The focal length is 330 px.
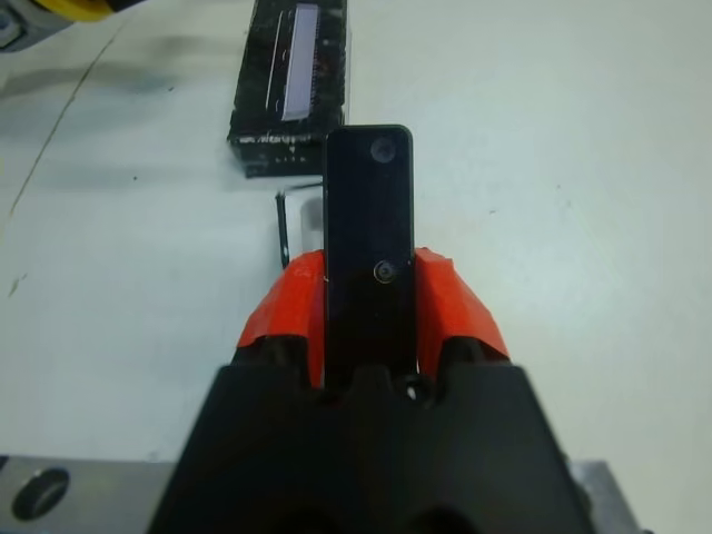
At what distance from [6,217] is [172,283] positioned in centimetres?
10.8

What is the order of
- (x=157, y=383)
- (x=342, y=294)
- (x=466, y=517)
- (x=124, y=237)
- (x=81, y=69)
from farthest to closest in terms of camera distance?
(x=81, y=69) → (x=124, y=237) → (x=157, y=383) → (x=342, y=294) → (x=466, y=517)

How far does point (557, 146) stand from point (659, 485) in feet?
0.52

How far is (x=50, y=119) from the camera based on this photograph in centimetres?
19.5

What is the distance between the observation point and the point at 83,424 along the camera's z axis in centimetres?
13.4

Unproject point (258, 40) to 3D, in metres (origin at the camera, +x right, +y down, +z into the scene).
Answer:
(-0.057, -0.131, 0.174)

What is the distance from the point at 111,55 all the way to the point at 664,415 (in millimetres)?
364

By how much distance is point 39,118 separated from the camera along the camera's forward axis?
0.20 metres

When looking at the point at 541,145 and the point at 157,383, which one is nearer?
the point at 157,383

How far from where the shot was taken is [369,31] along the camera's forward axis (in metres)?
0.21

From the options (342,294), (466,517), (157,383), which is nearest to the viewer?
(466,517)

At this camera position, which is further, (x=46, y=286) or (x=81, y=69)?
(x=81, y=69)

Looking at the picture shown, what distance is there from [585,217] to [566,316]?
0.05 m

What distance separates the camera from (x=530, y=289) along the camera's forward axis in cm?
14.8

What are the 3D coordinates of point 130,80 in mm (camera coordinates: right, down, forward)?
(-148, -130, 205)

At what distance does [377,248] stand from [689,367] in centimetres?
14.0

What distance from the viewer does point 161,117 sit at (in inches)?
7.60

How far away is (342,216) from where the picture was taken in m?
0.11

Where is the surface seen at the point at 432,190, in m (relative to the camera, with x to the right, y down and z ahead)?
(0.033, -0.049, 0.168)

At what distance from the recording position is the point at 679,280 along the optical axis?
0.485 ft

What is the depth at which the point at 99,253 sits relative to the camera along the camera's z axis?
0.16m

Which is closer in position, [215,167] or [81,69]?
[215,167]

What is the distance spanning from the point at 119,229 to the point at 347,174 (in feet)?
0.43
